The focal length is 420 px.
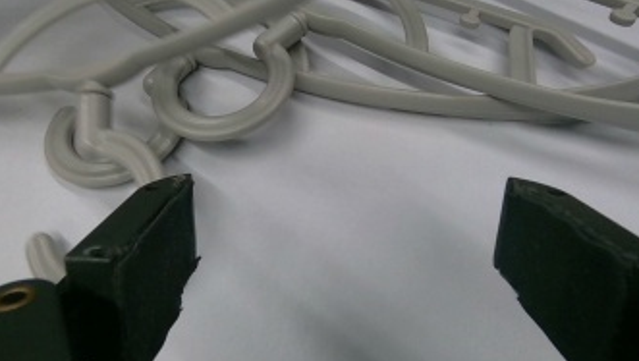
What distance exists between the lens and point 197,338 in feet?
0.47

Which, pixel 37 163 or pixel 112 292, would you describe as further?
pixel 37 163

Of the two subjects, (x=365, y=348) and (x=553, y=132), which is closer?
(x=365, y=348)

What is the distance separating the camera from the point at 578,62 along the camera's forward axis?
0.20 metres

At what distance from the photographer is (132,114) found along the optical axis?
7.71 inches

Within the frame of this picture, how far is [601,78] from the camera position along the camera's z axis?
0.21 metres

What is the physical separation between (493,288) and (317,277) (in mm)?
63

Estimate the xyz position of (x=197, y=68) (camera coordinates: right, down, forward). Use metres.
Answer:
(-0.063, -0.058, 0.212)

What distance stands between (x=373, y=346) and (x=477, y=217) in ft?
0.22

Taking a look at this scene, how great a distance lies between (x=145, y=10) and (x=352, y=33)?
119 mm

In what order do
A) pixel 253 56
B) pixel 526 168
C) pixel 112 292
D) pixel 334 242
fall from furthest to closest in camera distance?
pixel 253 56 > pixel 526 168 > pixel 334 242 > pixel 112 292

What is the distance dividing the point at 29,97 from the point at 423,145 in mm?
194

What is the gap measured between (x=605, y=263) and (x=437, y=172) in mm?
111

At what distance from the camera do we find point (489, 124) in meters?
0.20

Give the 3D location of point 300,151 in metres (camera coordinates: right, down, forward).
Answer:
(-0.009, -0.013, 0.185)

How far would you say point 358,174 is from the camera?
179 millimetres

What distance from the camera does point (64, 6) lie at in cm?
23.3

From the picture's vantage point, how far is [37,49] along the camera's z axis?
221 mm

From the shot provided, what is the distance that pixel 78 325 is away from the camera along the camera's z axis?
0.07 meters

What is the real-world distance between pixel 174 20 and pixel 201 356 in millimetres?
182

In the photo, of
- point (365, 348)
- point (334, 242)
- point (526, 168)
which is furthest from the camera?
point (526, 168)

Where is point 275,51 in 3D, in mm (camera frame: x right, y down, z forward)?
(-21, -60, 192)

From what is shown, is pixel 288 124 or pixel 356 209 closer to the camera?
pixel 356 209
